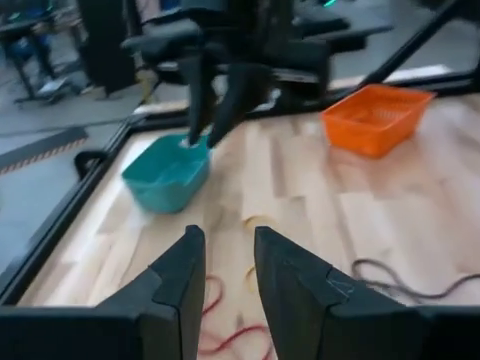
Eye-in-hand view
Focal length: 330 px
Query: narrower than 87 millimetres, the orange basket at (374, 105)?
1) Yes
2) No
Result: 2
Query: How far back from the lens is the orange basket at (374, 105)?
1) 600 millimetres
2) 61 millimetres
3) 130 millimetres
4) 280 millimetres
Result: 1
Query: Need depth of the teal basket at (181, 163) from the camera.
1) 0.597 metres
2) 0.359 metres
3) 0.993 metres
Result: 1
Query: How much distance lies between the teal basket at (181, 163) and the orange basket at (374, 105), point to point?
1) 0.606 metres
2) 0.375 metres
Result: 2
